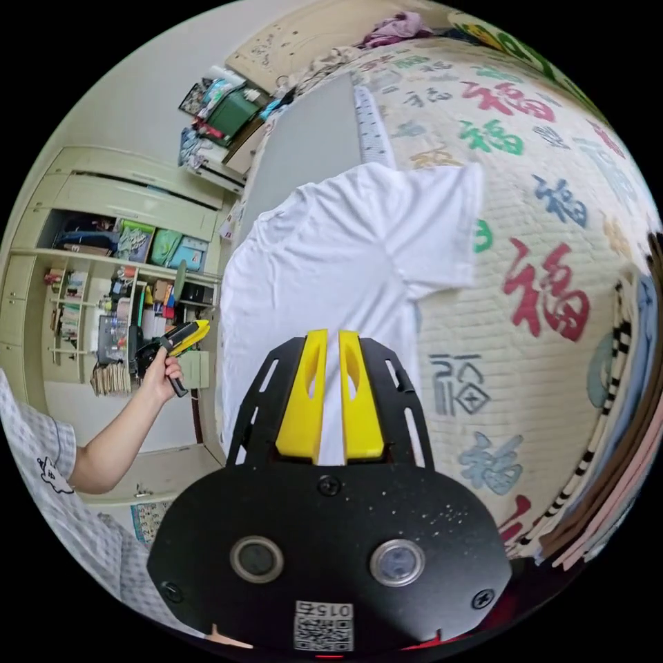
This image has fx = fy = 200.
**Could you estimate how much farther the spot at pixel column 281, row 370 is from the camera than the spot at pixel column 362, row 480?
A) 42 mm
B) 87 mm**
A

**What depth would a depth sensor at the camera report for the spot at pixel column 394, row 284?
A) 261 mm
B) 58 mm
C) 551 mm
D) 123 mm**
A

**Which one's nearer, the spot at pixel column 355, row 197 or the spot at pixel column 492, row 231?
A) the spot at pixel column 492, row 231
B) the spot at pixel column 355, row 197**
A

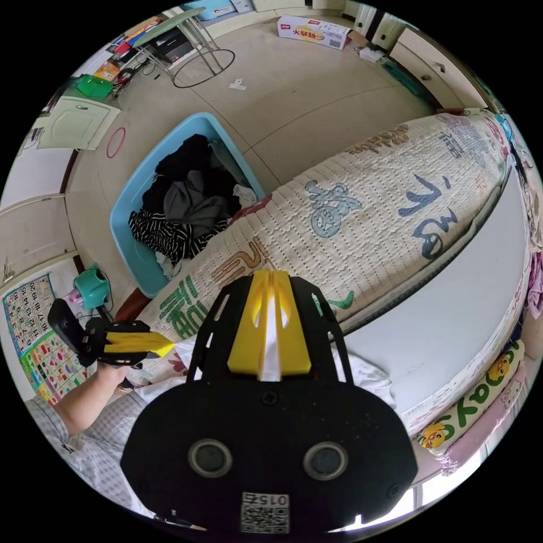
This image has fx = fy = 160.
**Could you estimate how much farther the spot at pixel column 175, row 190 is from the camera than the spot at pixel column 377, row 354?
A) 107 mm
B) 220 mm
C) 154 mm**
B

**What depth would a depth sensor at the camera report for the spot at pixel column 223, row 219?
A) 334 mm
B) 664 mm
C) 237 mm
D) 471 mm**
D

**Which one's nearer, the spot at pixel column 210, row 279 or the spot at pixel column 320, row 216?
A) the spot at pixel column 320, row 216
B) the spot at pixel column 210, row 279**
A

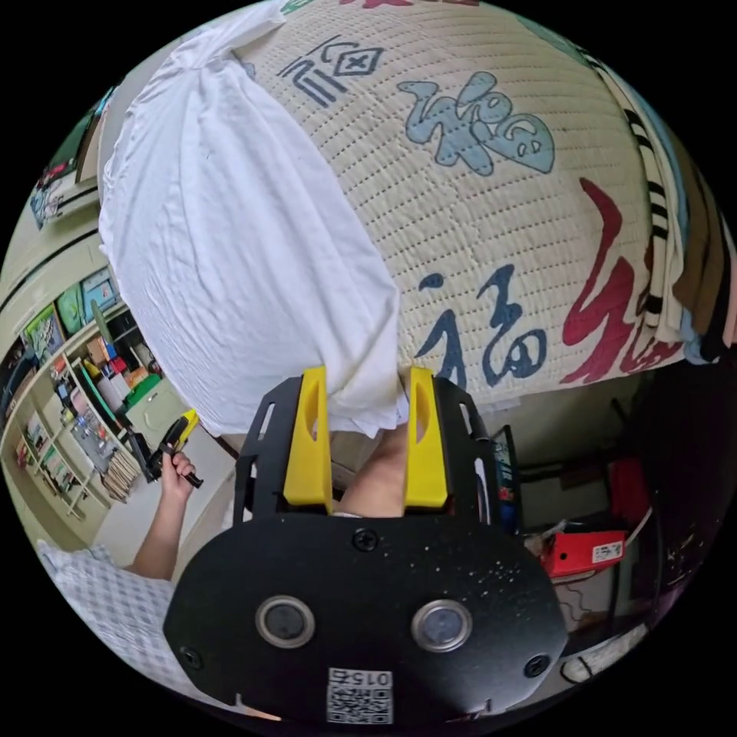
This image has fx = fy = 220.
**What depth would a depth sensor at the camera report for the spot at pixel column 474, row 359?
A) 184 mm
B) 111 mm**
A

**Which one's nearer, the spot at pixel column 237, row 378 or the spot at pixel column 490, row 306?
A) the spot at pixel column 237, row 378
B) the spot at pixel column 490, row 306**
B

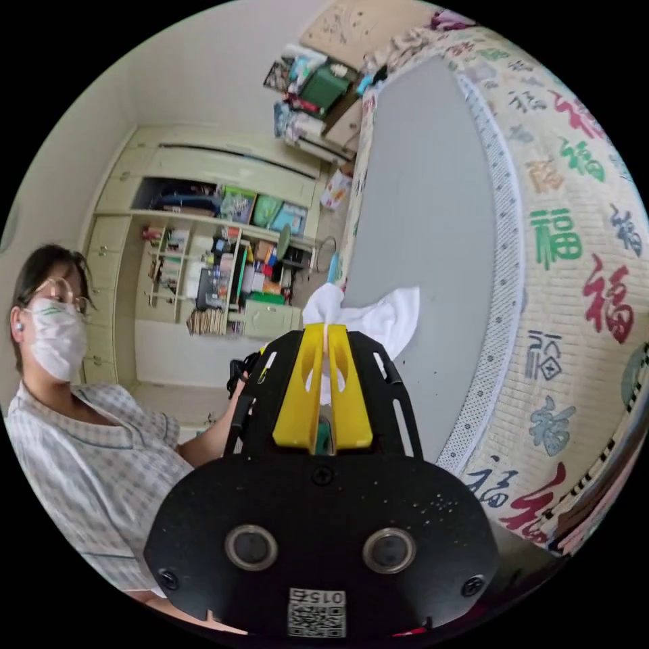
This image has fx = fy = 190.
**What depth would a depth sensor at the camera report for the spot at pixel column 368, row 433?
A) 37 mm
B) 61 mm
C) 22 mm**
B

